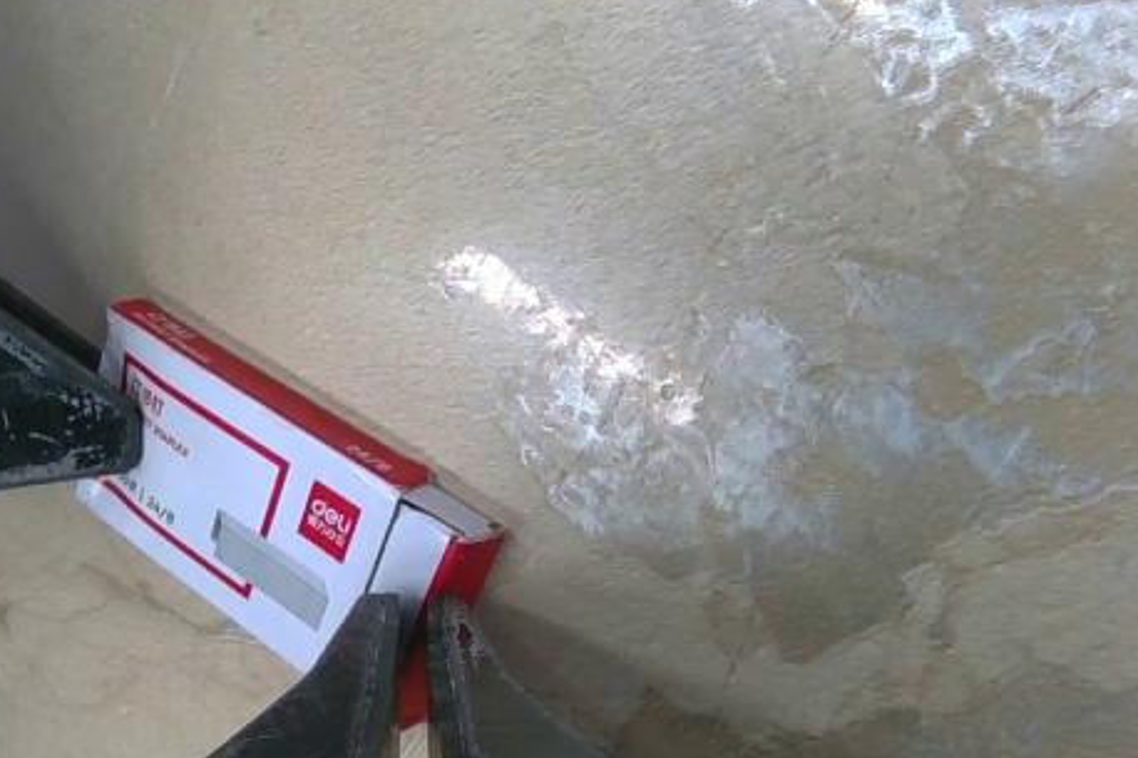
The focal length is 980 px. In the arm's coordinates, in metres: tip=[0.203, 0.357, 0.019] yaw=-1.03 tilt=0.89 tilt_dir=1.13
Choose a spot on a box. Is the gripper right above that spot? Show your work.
Box: at (269, 503)
Spot straight below the gripper: (415, 617)
Offset right in the picture ≈ -0.027 m
Offset up in the picture ≈ 0.015 m
Picture right, in the arm's axes = (cos(yaw), sin(yaw)) = (cos(-1.03), sin(-1.03)) = (0.515, -0.857)
Picture up, in the arm's axes = (-sin(yaw), cos(yaw)) = (0.857, 0.515)
Move = offset right × picture right + offset up × picture up = -0.027 × (0.515, -0.857) + 0.015 × (0.857, 0.515) = (-0.001, 0.031) m
New position = tip + move = (0.203, 0.357) + (-0.001, 0.031) = (0.202, 0.388) m
Length of the move = √((-0.001)² + 0.031²) = 0.031 m
Lined up (within 0.02 m)? 0.031 ≥ 0.02, so no
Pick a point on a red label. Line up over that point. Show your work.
Red label: at (331, 520)
Spot straight below the gripper: (415, 617)
Offset right in the picture ≈ -0.014 m
Offset up in the picture ≈ 0.013 m
Picture right, in the arm's axes = (cos(yaw), sin(yaw)) = (cos(-1.03), sin(-1.03)) = (0.515, -0.857)
Picture up, in the arm's axes = (-sin(yaw), cos(yaw)) = (0.857, 0.515)
Move = offset right × picture right + offset up × picture up = -0.014 × (0.515, -0.857) + 0.013 × (0.857, 0.515) = (0.004, 0.019) m
New position = tip + move = (0.203, 0.357) + (0.004, 0.019) = (0.207, 0.376) m
Length of the move = √(0.004² + 0.019²) = 0.019 m
Lined up before the move (within 0.02 m)? 0.019 < 0.02, so yes
